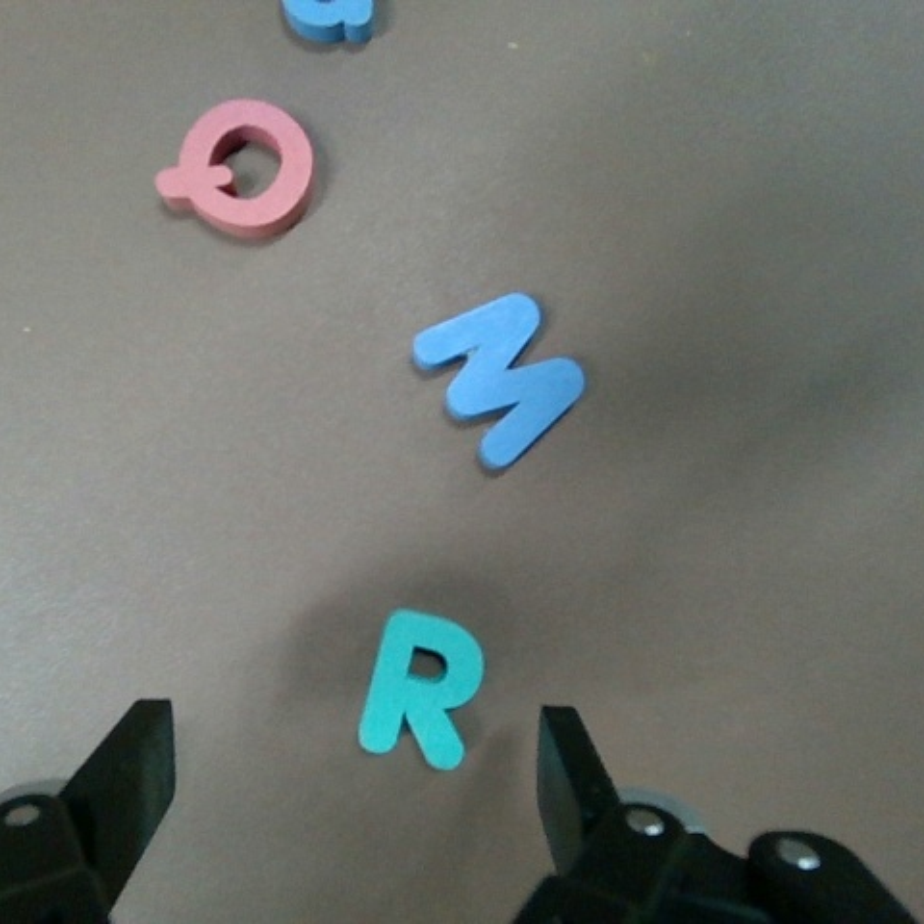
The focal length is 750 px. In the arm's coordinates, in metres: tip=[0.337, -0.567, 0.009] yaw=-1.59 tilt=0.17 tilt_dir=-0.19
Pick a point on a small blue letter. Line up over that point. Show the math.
Small blue letter: pixel (410, 697)
Spot straight below the gripper: (357, 737)
Gap right in the picture ~ 0.013 m
Gap up in the picture ~ 0.009 m
Picture right, in the arm's axes = (cos(yaw), sin(yaw)) = (cos(-1.59), sin(-1.59)) = (-0.019, -1.000)
Picture up, in the arm's axes = (-sin(yaw), cos(yaw)) = (1.000, -0.019)
Move = gap right * picture right + gap up * picture up = 0.013 * (-0.019, -1.000) + 0.009 * (1.000, -0.019) = (0.009, -0.013) m
Goal = tip + move = (0.337, -0.567) + (0.009, -0.013) = (0.346, -0.580) m
Distance to move = sqrt(0.009**2 + (-0.013)**2) = 0.016 m
Already lined up (within 0.02 m)? 0.016 < 0.02, so yes
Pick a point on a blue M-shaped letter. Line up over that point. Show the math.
Blue M-shaped letter: pixel (487, 335)
Spot straight below the gripper: (357, 737)
Gap right in the picture ~ 0.034 m
Gap up in the picture ~ 0.095 m
Picture right, in the arm's axes = (cos(yaw), sin(yaw)) = (cos(-1.59), sin(-1.59)) = (-0.019, -1.000)
Picture up, in the arm's axes = (-sin(yaw), cos(yaw)) = (1.000, -0.019)
Move = gap right * picture right + gap up * picture up = 0.034 * (-0.019, -1.000) + 0.095 * (1.000, -0.019) = (0.094, -0.036) m
Goal = tip + move = (0.337, -0.567) + (0.094, -0.036) = (0.431, -0.603) m
Distance to move = sqrt(0.094**2 + (-0.036)**2) = 0.101 m
Already lined up (within 0.02 m)? 0.101 >= 0.02, so no
